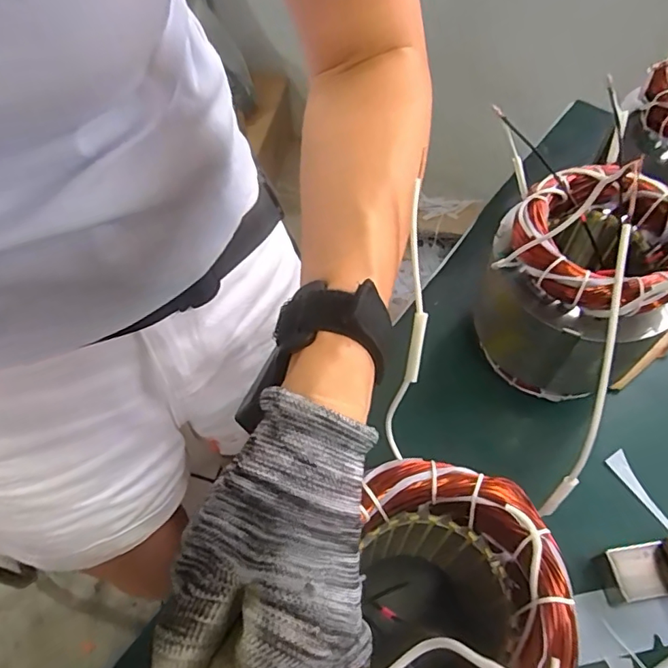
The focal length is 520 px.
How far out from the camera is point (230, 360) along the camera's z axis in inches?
17.36

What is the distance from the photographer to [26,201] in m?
0.261

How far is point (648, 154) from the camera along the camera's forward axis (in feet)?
1.597

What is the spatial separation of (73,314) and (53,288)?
24 mm

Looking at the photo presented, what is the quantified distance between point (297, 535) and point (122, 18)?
0.675 feet

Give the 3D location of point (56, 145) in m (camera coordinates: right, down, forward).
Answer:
(-0.130, -0.089, 0.254)

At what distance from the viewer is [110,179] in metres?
0.282

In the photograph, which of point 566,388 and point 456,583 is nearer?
point 456,583

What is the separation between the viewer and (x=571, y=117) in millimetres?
719

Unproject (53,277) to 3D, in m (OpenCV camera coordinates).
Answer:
(-0.156, -0.031, 0.297)

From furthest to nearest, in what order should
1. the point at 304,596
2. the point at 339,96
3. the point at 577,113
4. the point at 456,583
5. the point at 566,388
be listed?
the point at 577,113, the point at 566,388, the point at 456,583, the point at 339,96, the point at 304,596

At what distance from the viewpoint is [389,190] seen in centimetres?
25.3

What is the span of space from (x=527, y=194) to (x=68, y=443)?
1.330 feet

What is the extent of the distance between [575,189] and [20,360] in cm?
41.3

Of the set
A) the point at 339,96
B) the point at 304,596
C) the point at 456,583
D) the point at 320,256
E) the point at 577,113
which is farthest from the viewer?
the point at 577,113

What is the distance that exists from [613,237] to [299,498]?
0.362 m

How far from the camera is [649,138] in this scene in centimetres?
48.2

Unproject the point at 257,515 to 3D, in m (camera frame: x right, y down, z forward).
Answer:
(-0.027, 0.064, 0.181)

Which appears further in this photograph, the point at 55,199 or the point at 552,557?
the point at 55,199

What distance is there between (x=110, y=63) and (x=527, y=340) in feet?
1.053

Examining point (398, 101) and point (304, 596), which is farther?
point (398, 101)

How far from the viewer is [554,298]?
0.378 meters

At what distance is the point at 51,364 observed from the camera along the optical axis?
0.347m
